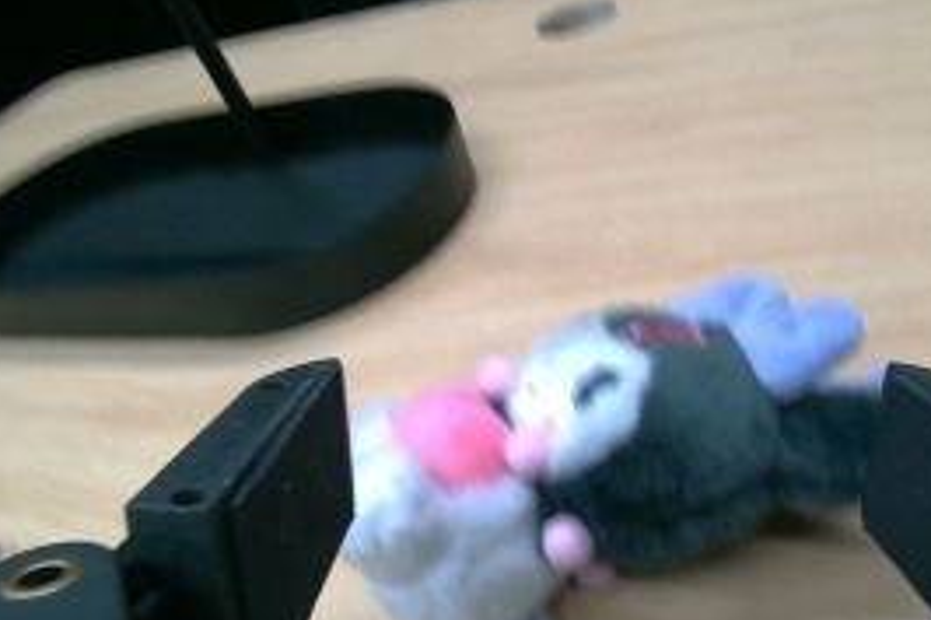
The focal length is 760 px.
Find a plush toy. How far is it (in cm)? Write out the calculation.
Location: (621, 450)
Endpoints: (560, 335), (657, 564)
Size in the image = √((657 - 560)² + (564 - 335)²) = 249 px
True size ≈ 5.2 cm
Distance = focal length · true size / size in the image = 760 · 5.2 / 249 = 15.9 cm
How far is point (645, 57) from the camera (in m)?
0.385
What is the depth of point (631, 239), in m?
0.275
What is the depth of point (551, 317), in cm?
25.8
